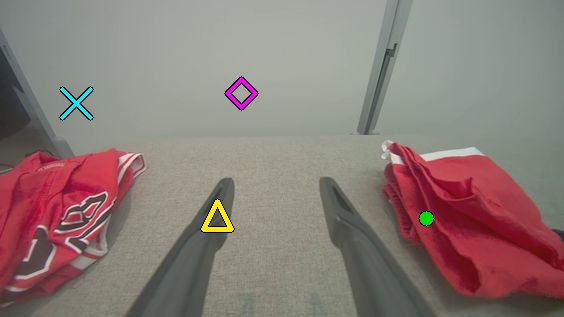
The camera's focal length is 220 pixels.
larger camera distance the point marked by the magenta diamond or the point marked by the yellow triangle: The point marked by the magenta diamond
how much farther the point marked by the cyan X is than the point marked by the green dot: 44 centimeters
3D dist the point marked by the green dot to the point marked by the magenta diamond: 58 centimeters
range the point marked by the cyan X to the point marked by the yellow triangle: 82 centimeters
